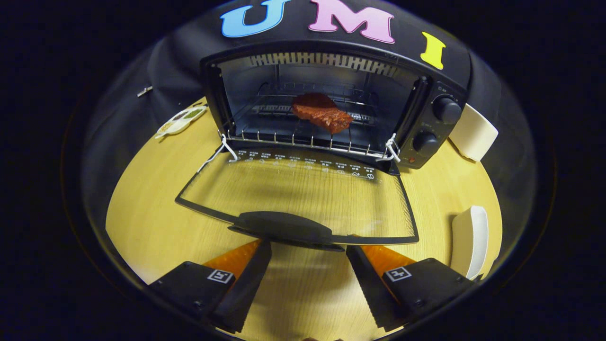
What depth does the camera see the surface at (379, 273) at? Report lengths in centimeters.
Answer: 7.2
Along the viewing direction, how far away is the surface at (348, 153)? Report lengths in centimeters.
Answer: 18.9
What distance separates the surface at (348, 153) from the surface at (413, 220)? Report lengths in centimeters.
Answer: 14.0
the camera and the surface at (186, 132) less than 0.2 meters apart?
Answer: no
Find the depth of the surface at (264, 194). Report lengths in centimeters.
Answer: 19.3
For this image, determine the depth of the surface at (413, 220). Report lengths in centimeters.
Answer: 16.8
